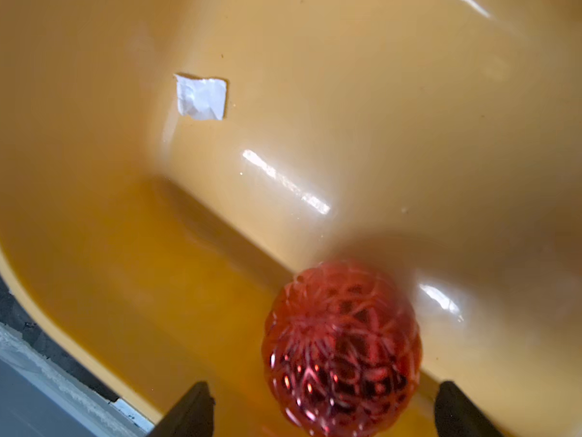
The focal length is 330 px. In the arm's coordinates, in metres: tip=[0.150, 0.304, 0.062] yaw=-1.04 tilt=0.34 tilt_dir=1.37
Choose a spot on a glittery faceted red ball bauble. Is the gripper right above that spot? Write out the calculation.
Glittery faceted red ball bauble: pixel (341, 343)
Spot straight below the gripper: (326, 395)
Gap right in the image ~ 0.003 m
Gap up in the image ~ 0.013 m
Image right, in the arm's axes = (cos(yaw), sin(yaw)) = (cos(-1.04), sin(-1.04)) = (0.506, -0.862)
Image up, in the arm's axes = (-sin(yaw), cos(yaw)) = (0.862, 0.506)
Move = gap right * image right + gap up * image up = 0.003 * (0.506, -0.862) + 0.013 * (0.862, 0.506) = (0.013, 0.004) m
Goal = tip + move = (0.150, 0.304) + (0.013, 0.004) = (0.163, 0.308) m
Length of the move = sqrt(0.013**2 + 0.004**2) = 0.014 m
Lined up (within 0.02 m)? 0.014 < 0.02, so yes
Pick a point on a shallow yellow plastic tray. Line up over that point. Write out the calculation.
Shallow yellow plastic tray: pixel (483, 88)
Spot straight below the gripper: (326, 395)
Gap right in the image ~ 0.042 m
Gap up in the image ~ 0.085 m
Image right, in the arm's axes = (cos(yaw), sin(yaw)) = (cos(-1.04), sin(-1.04)) = (0.506, -0.862)
Image up, in the arm's axes = (-sin(yaw), cos(yaw)) = (0.862, 0.506)
Move = gap right * image right + gap up * image up = 0.042 * (0.506, -0.862) + 0.085 * (0.862, 0.506) = (0.095, 0.007) m
Goal = tip + move = (0.150, 0.304) + (0.095, 0.007) = (0.245, 0.311) m
Length of the move = sqrt(0.095**2 + 0.007**2) = 0.095 m
Lined up already (within 0.02 m)? 0.095 >= 0.02, so no
